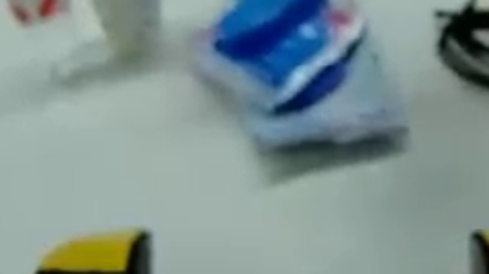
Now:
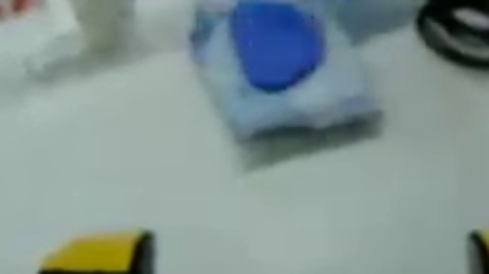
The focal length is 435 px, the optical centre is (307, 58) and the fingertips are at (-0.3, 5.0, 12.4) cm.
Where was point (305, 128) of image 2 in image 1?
[327, 142]
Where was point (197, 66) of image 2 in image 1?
[221, 77]
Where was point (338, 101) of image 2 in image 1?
[360, 117]
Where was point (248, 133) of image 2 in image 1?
[271, 146]
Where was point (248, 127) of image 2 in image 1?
[271, 140]
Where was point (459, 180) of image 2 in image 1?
[474, 198]
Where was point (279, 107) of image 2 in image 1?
[303, 121]
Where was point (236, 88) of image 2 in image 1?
[260, 101]
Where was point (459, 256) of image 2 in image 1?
[462, 257]
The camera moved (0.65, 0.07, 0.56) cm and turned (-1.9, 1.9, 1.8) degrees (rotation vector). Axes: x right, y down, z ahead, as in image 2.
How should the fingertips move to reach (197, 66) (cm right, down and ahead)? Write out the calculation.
Match in image 1: (221, 77)
Lens distortion: small
Corrected for the turn = (221, 77) rotated by (1.9, -1.9, -1.8) degrees = (206, 66)
Disparity in x = 206 − 197 = 9 px, too small to triangulate
Depth ≈ 33.9 cm
Right of the camera ≈ -8.8 cm
Down from the camera ≈ 0.7 cm
From the fingertips = (right, down, depth) − fingertips = (-8.8, 0.7, 33.9) − (-0.3, 5.0, 12.4) = (-8.5, -4.3, 21.5) cm
Between the fingers? no
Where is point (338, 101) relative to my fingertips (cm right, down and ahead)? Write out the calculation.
Match in image 1: (360, 117)
Lens distortion: small
Corrected for the turn = (360, 117) rotated by (1.9, -1.9, -1.8) degrees = (347, 101)
Disparity in x = 347 − 338 = 9 px, too small to triangulate
Depth ≈ 30.3 cm
Right of the camera = (x − centre x) × depth / focal length = (338 − 307) × 30.3 / 435 = 2.2 cm
Down from the camera = (y − centre y) × depth / focal length = (101 − 58) × 30.3 / 435 = 3.0 cm
From the fingertips = (right, down, depth) − fingertips = (2.2, 3.0, 30.3) − (-0.3, 5.0, 12.4) = (2.5, -2.0, 17.9) cm
Between the fingers? no
